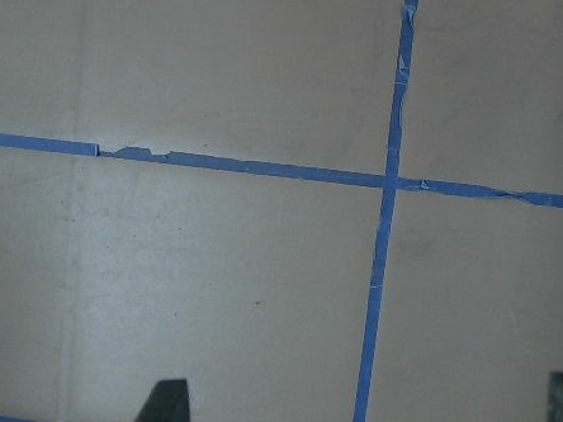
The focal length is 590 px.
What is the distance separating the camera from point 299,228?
471 mm

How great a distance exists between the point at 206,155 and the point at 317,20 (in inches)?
5.33

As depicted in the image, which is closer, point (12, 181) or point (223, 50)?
point (223, 50)

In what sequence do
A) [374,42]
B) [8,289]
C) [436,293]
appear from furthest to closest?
[8,289] > [436,293] > [374,42]

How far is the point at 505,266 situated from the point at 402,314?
90 mm

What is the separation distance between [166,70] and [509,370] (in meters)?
0.363

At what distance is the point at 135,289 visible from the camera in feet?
1.619

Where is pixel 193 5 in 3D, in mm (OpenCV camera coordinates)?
(-67, -157, 449)

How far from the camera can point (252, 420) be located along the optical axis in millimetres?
503

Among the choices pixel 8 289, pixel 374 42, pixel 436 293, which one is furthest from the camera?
pixel 8 289

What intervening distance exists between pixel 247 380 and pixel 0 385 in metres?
0.210

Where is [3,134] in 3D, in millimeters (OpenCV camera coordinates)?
(-221, -61, 482)

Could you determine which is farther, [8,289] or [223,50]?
[8,289]

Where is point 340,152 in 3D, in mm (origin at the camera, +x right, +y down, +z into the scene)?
(46, -46, 457)

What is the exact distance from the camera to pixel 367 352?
1.584 feet

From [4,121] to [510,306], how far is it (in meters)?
0.428

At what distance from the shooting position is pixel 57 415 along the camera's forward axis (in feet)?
1.706

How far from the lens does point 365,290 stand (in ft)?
1.555

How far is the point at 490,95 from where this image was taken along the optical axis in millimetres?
437

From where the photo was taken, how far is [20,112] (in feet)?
1.567

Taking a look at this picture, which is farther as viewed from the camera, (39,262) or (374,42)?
(39,262)

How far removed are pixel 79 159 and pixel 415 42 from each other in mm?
279

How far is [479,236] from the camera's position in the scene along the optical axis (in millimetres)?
457
